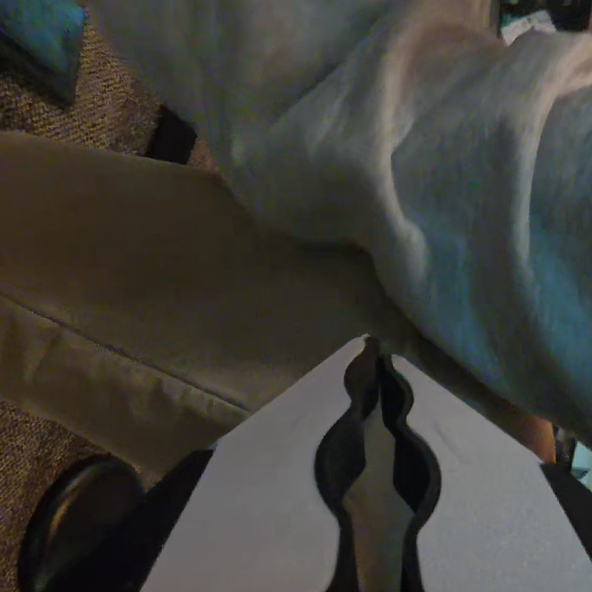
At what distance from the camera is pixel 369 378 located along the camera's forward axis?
121 millimetres

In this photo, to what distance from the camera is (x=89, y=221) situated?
0.306 meters

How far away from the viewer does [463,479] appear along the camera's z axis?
83 millimetres

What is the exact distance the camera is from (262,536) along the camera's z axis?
0.077m

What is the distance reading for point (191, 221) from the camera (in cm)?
28.9

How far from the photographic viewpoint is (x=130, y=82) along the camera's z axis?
0.907 m

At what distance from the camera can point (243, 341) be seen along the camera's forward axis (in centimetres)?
27.2

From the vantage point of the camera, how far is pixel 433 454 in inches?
3.55
